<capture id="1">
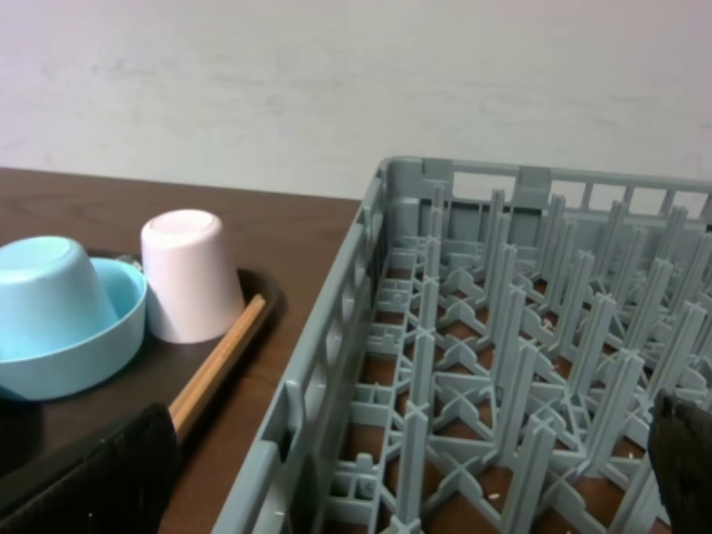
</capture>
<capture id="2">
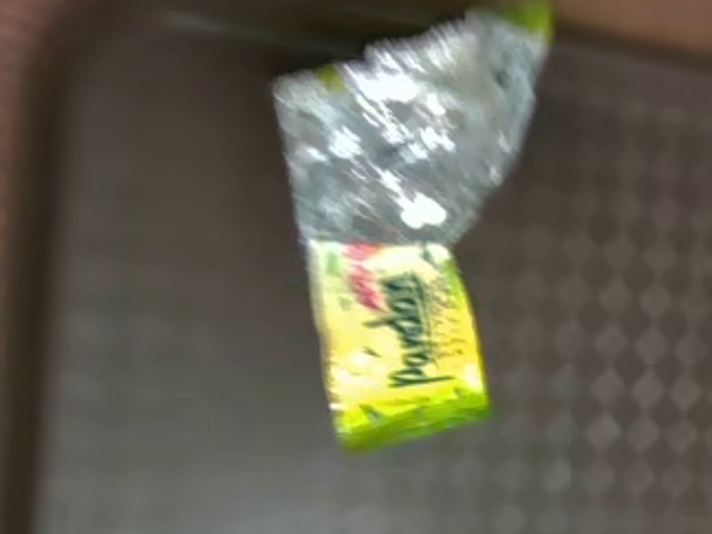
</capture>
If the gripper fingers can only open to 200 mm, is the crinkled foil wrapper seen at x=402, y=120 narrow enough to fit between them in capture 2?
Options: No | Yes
Yes
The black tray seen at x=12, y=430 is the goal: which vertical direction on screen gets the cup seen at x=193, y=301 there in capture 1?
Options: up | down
down
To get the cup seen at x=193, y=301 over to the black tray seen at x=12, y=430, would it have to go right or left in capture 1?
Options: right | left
left
